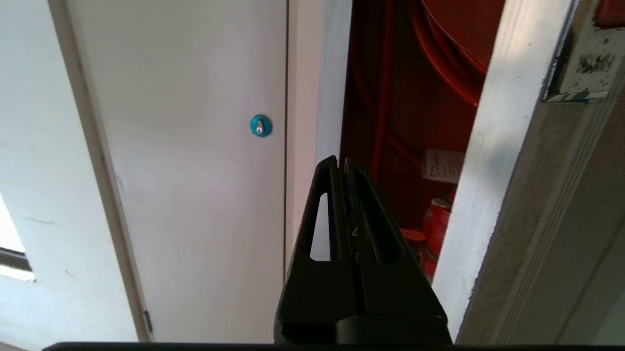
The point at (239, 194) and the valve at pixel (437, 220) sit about 48.4 centimetres from each other.
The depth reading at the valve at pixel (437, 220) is 53.3 centimetres.
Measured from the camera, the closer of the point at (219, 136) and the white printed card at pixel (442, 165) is the white printed card at pixel (442, 165).
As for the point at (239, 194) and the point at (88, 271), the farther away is the point at (88, 271).
